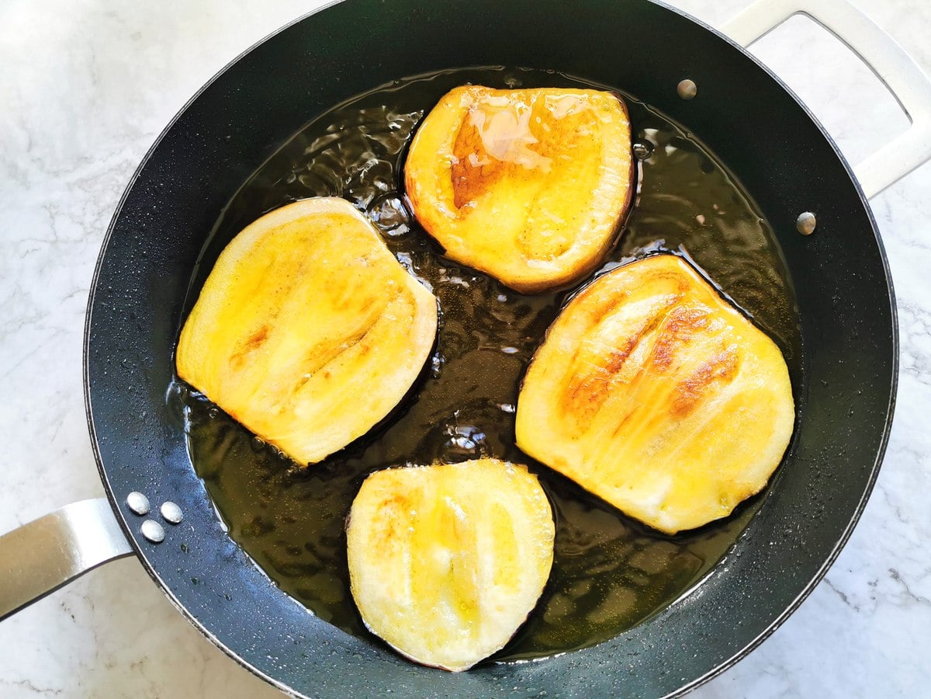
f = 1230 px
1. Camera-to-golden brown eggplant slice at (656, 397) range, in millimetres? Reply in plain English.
456 mm, roughly.
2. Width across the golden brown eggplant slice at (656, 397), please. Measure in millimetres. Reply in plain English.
It measures about 98 mm.
